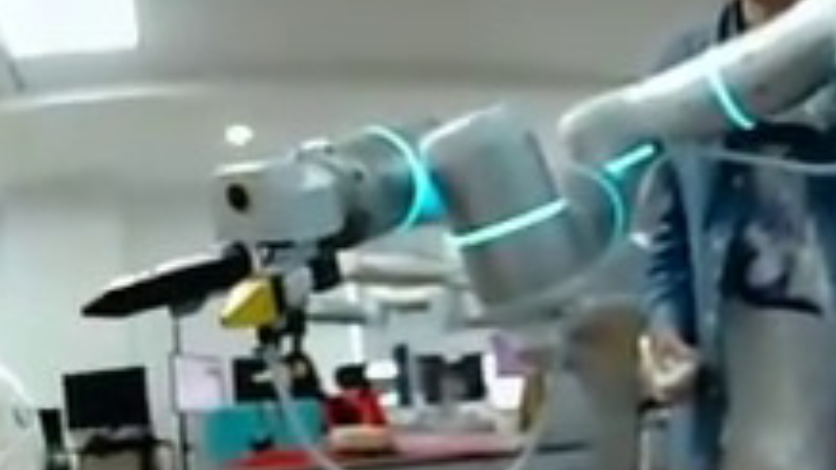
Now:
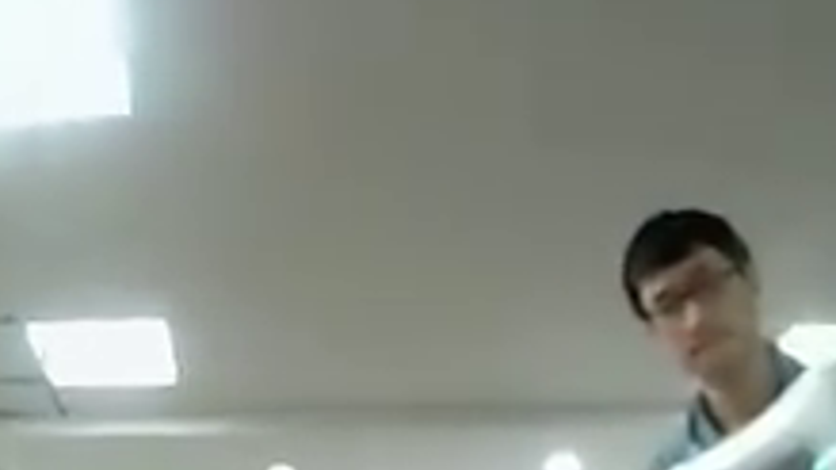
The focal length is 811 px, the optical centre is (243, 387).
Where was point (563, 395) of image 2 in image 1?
[536, 59]
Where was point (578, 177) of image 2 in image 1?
out of view
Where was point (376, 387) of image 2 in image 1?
[337, 47]
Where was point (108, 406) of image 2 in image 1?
[66, 74]
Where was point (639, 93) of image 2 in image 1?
out of view
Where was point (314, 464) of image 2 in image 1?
[273, 124]
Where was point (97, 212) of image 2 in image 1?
out of view
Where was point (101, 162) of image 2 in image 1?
out of view
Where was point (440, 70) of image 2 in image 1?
out of view
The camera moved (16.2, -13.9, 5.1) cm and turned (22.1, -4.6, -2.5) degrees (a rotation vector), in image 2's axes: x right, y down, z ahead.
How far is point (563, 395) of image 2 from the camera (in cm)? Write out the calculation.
In image 1: (536, 59)
Lens distortion: too large to triangulate
Depth ≈ 409.4 cm
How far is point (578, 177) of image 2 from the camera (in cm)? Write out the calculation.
In image 1: out of view, so can't triangulate
Depth ≈ 244.9 cm
